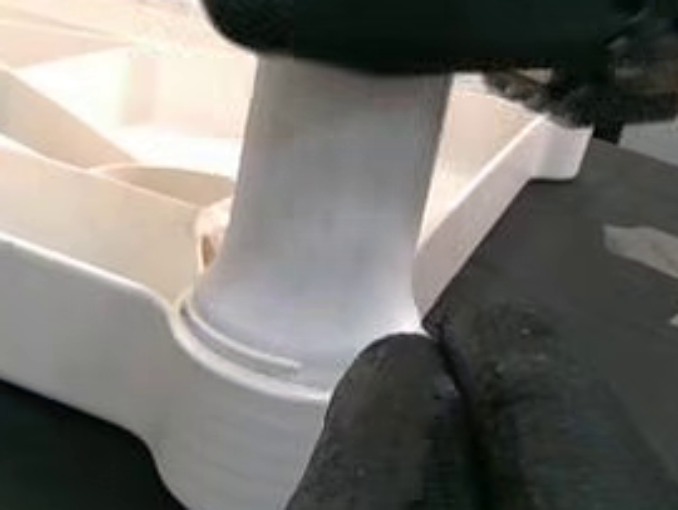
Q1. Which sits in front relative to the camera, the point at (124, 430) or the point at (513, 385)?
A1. point at (513, 385)

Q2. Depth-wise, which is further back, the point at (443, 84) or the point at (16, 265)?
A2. point at (16, 265)

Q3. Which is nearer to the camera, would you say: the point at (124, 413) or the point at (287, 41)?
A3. point at (287, 41)

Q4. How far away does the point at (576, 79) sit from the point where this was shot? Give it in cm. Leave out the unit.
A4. 18.0

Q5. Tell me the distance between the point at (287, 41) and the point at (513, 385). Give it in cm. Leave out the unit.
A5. 9.9

